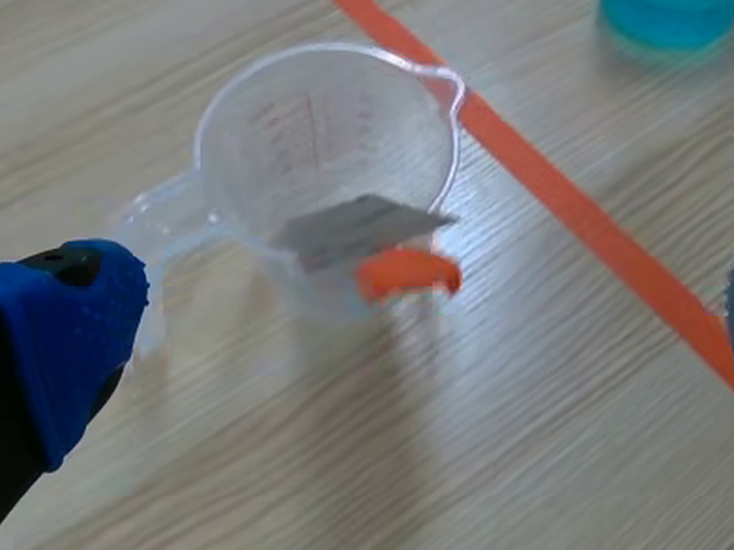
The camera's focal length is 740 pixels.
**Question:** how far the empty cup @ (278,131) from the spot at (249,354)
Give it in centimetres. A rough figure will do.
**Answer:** 9 centimetres

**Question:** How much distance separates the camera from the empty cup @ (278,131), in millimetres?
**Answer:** 301 millimetres

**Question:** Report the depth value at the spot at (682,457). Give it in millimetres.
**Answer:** 282 millimetres

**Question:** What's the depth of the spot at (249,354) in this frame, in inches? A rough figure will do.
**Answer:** 12 inches

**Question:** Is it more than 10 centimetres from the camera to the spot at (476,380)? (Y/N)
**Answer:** Y

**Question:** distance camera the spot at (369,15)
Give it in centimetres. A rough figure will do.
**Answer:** 42 centimetres

